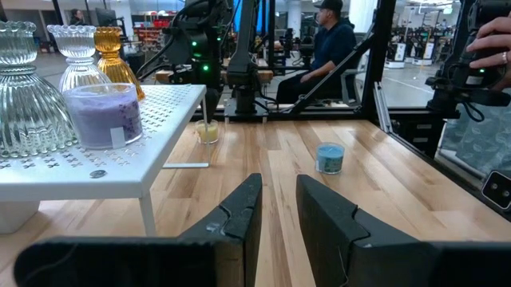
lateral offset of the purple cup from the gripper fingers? Left: 12.5 cm.
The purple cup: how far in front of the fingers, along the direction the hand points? Around 9.2 cm.
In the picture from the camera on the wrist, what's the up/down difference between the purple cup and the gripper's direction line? Up: 1.1 cm.
